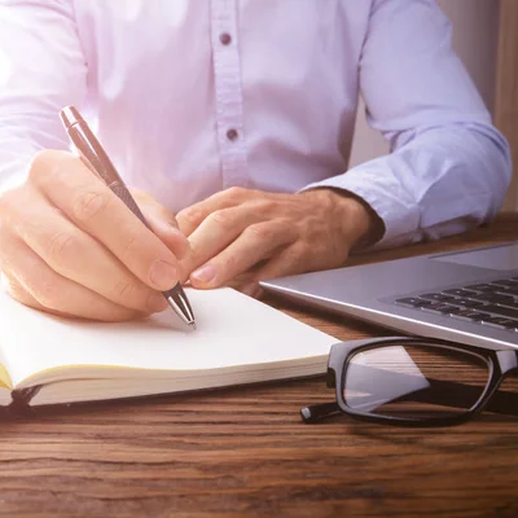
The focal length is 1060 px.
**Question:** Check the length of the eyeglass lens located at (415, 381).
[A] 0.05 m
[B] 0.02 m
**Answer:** [A] 0.05 m

